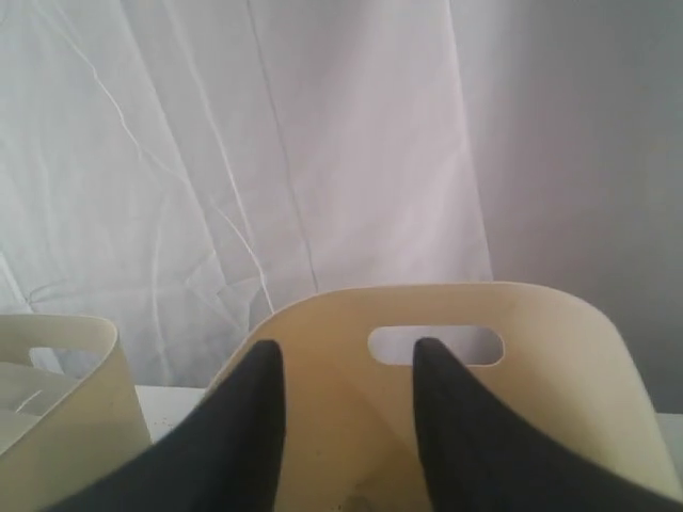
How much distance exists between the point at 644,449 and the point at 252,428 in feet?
0.568

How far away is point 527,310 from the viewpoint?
291mm

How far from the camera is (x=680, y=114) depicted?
34.7 cm

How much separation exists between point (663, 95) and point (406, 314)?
0.221 metres

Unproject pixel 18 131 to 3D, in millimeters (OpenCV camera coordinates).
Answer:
(-310, -96, 512)

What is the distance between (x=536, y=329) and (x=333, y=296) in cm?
11.5

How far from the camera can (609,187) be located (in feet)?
1.242

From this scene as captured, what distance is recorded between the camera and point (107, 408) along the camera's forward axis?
28.7 cm

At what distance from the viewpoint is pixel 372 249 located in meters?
0.462

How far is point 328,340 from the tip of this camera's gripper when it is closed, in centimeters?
20.4

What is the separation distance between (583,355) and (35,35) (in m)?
0.486

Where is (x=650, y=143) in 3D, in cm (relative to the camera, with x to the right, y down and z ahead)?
(21.0, -6.0, 35.9)

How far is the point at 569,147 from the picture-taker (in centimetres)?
37.5

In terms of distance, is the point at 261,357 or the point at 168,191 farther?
the point at 168,191

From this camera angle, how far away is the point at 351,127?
0.418m

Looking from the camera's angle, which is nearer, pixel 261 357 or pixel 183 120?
pixel 261 357

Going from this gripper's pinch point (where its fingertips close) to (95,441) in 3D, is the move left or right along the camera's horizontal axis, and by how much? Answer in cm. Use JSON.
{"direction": "left", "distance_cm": 12.8}

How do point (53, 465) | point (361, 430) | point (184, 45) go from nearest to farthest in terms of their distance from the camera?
1. point (53, 465)
2. point (361, 430)
3. point (184, 45)

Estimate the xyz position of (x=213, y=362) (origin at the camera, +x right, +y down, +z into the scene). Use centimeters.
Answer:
(-13.8, 14.3, 57.7)

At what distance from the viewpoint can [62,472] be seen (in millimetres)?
267

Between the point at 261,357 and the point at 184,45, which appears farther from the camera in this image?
the point at 184,45

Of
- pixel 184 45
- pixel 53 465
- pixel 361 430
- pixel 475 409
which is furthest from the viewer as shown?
pixel 184 45

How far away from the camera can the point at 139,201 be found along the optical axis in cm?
51.2

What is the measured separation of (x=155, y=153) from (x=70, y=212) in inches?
5.26

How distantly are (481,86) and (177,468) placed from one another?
0.356m

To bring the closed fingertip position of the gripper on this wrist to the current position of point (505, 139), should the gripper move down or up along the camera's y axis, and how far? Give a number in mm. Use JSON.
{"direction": "up", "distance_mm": 100}

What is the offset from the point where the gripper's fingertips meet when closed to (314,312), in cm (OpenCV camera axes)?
(-1.5, 1.6, 19.6)
